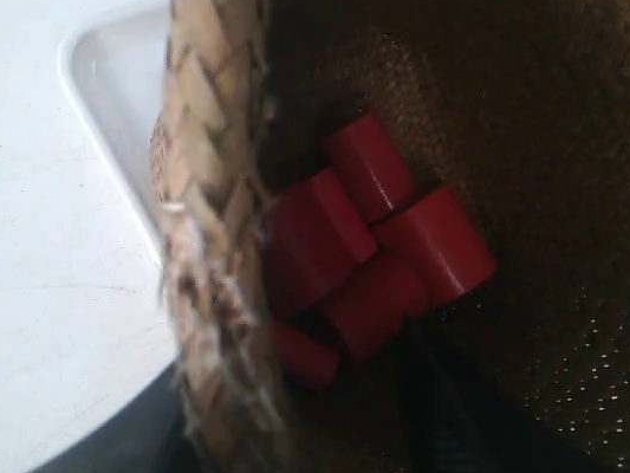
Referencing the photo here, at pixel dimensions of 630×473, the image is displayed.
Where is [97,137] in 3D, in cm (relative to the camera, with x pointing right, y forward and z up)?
(-11.4, 30.3, 5.2)

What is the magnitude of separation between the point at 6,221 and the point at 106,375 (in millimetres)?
89

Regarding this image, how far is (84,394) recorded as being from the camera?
286mm

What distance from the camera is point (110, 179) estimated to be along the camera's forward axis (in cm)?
30.5

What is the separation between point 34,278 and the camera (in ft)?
0.935

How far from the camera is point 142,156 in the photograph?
31.1 centimetres

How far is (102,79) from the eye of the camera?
30.9cm

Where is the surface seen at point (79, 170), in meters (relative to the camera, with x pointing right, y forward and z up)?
(-0.122, 0.301, 0.034)

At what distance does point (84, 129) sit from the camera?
30.5 cm

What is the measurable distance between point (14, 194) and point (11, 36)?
3.30 inches

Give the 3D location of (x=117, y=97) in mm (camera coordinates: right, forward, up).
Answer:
(-106, 311, 75)

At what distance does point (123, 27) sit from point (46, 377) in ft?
0.614

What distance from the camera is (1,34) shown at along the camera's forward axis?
296mm

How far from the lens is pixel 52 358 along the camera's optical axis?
0.283 metres

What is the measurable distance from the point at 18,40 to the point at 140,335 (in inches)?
6.48

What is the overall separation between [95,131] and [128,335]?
0.350 ft

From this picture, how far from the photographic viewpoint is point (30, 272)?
28.4cm

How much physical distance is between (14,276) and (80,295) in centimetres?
3.1
